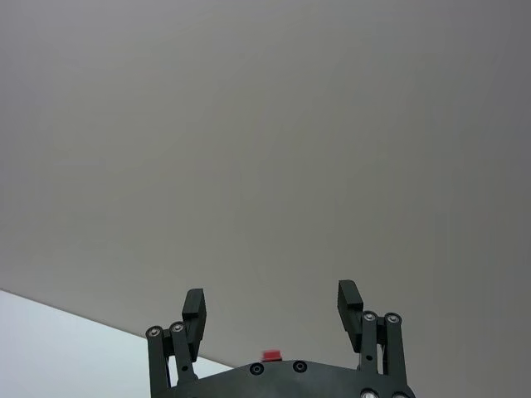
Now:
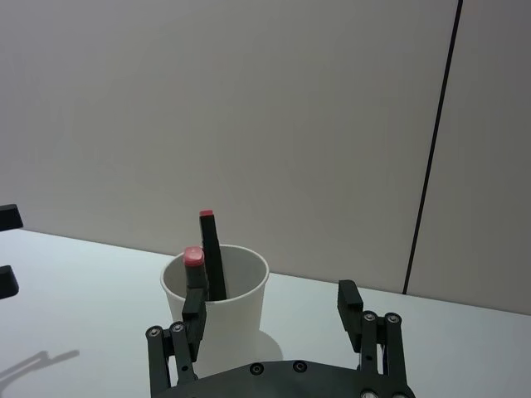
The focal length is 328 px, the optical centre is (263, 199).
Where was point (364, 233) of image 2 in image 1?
[489, 375]
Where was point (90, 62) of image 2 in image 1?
[145, 137]
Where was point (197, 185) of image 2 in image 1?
[254, 283]
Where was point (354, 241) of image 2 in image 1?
[473, 384]
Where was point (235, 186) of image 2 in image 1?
[303, 289]
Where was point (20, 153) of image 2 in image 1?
[63, 228]
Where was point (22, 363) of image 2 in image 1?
out of view
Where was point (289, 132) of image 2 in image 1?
[379, 228]
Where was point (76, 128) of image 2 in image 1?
[122, 206]
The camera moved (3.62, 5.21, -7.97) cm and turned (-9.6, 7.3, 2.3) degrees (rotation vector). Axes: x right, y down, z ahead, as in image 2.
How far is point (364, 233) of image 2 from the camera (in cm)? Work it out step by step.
Match in image 1: (489, 375)
Lens distortion: small
Corrected for the turn = (489, 375) rotated by (9.6, -7.3, -2.3) degrees = (425, 293)
Parallax in x = 425 - 364 = 61 px
Pixels from centre = 425 - 263 = 162 px
Depth = (focal length * move right - pixels from centre * move ahead) / parallax = (328 * 3.62 - 162 * (-7.97)) / 61 = (1187.36 - (-1291.14)) / 61 = 2478.5 / 61 = 40.6 cm
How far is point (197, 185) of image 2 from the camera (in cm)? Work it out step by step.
Match in image 1: (254, 283)
Lens distortion: small
Corrected for the turn = (254, 283) rotated by (9.6, -7.3, -2.3) degrees = (215, 228)
Parallax in y = 228 - 185 = 43 px
Pixels from centre = 228 - 199 = 29 px
Depth = (focal length * move down - pixels from centre * move ahead) / parallax = (328 * 5.21 - 29 * (-7.97)) / 43 = (1708.88 - (-231.13)) / 43 = 1940.01 / 43 = 45.1 cm
